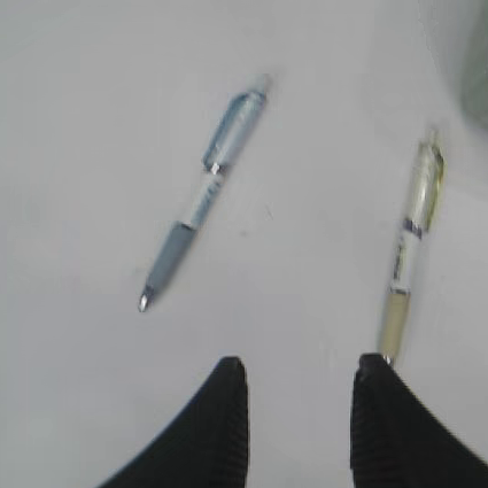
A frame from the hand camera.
> If a scanner swept across the photo starting from its left edge, which would it reach first, the beige pen at x=427, y=177 or the blue-tinted pen at x=246, y=108?
The blue-tinted pen
> Quick one: tapping the blue-tinted pen at x=246, y=108 to move it nearer the beige pen at x=427, y=177. left or right side, as seen in the image?
Left
